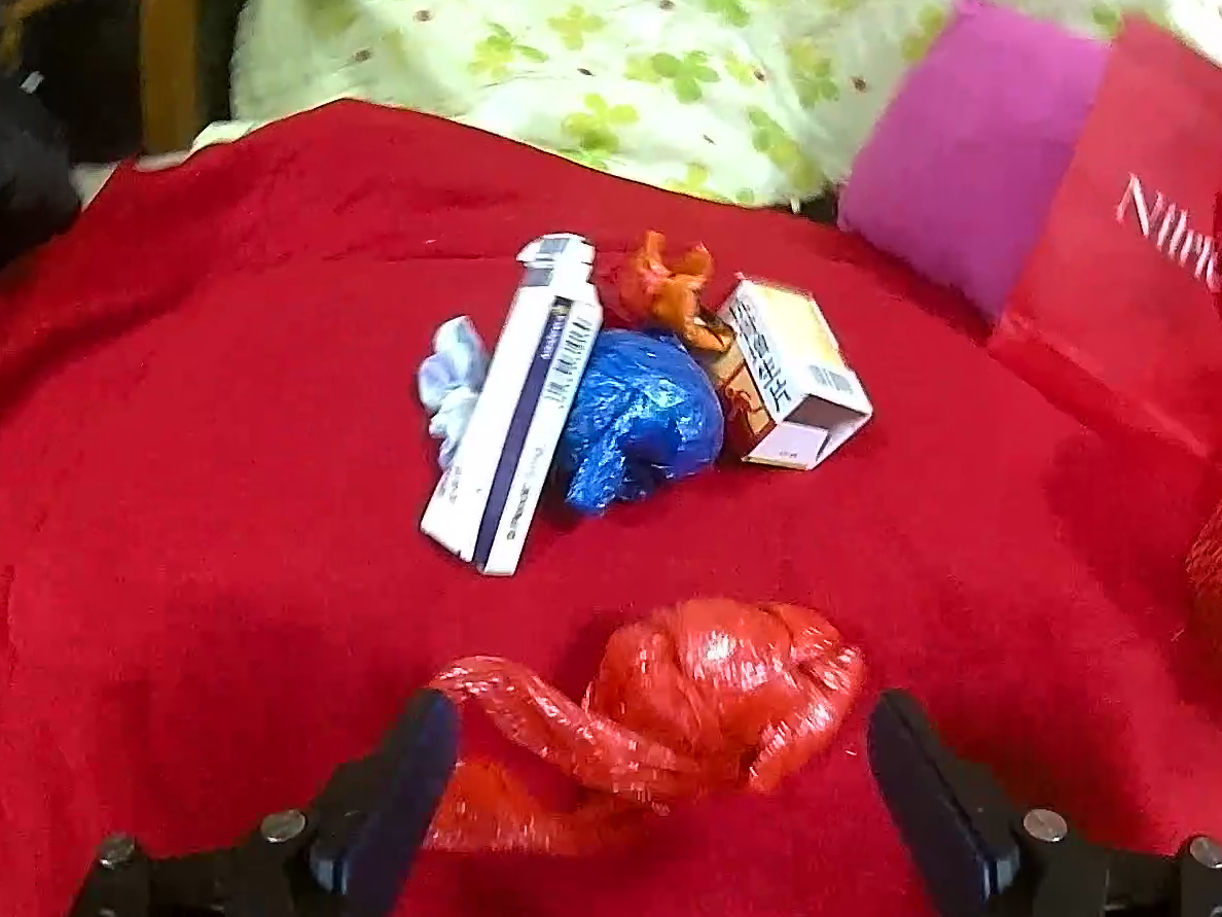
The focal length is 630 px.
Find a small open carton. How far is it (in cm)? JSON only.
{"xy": [794, 376], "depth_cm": 24.7}
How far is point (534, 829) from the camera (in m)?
0.16
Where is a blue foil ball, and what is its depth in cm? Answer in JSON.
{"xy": [640, 422], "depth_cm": 22.5}
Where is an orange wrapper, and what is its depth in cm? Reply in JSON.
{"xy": [666, 278], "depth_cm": 26.8}
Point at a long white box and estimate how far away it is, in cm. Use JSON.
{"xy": [511, 412], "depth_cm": 21.2}
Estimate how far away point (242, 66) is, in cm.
59.8
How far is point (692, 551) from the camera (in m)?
0.25
